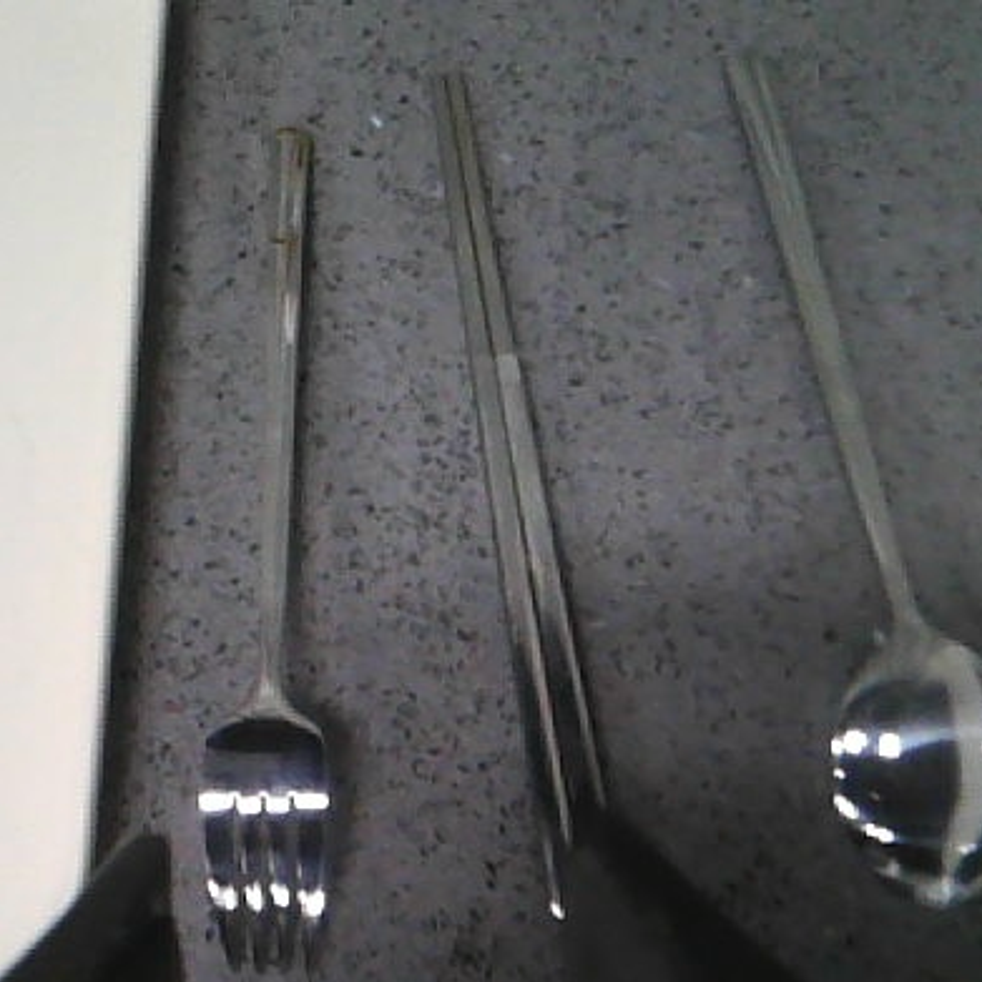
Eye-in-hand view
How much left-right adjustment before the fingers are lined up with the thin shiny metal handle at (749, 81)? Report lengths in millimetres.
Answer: My estimate is 86 millimetres right.
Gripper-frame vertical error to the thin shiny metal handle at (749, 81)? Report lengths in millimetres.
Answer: Move the gripper 76 millimetres up.
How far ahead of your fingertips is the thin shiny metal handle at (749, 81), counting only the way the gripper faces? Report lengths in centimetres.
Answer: Something like 20.4 centimetres.
